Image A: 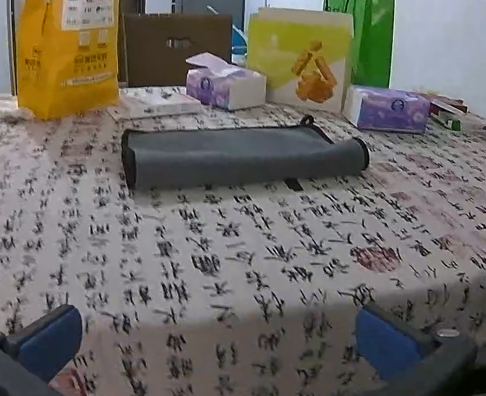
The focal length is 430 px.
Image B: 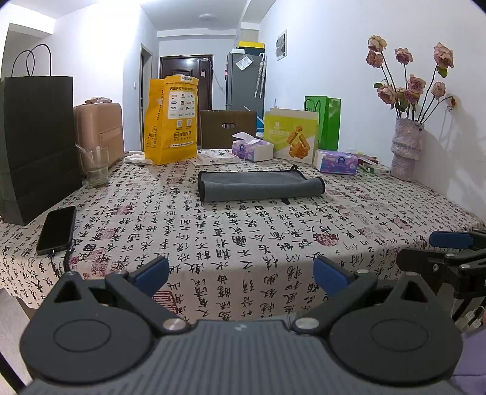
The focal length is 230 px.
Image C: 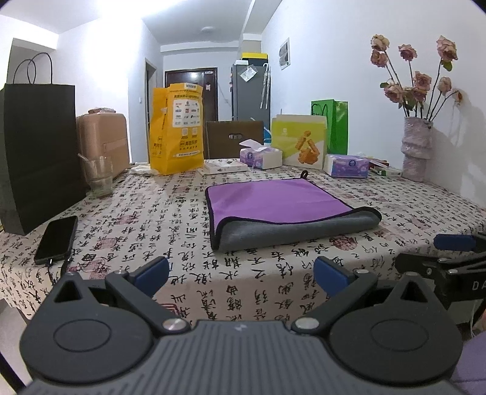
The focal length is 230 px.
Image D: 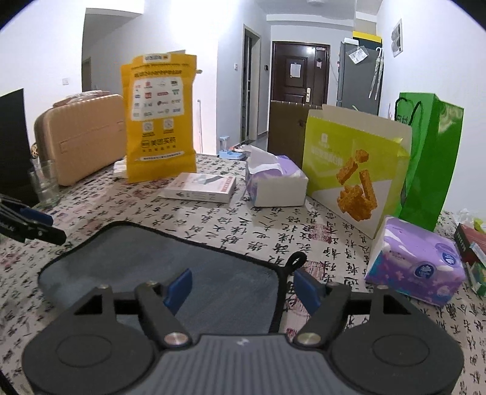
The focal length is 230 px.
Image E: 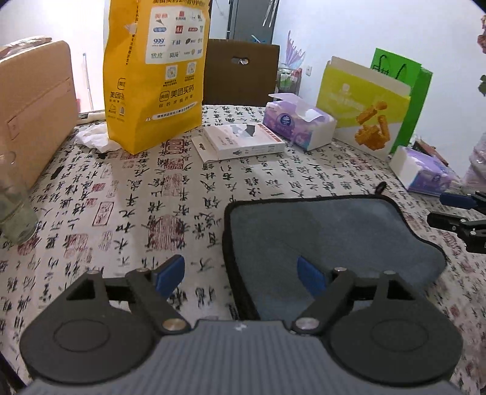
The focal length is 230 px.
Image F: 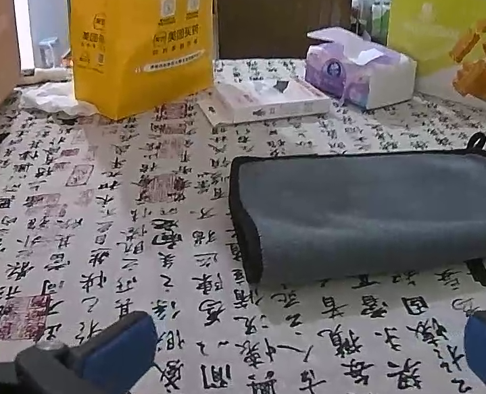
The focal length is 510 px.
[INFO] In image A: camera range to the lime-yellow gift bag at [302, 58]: 806 millimeters
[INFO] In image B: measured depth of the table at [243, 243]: 341 millimeters
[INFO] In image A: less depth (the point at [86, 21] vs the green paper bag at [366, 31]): The point at [86, 21]
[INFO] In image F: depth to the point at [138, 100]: 638 millimeters
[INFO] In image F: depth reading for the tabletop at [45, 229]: 428 millimeters
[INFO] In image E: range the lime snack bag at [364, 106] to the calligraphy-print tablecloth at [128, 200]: 498 millimeters
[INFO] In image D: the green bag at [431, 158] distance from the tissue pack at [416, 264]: 210 millimeters
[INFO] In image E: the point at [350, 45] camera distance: 1059 millimeters
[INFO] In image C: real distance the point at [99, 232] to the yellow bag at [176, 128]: 448 millimeters
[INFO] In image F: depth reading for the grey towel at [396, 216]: 412 millimeters
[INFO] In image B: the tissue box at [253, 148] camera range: 777 millimeters
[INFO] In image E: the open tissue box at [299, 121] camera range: 411 millimeters
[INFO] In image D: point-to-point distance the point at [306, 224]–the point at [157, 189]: 329 millimeters
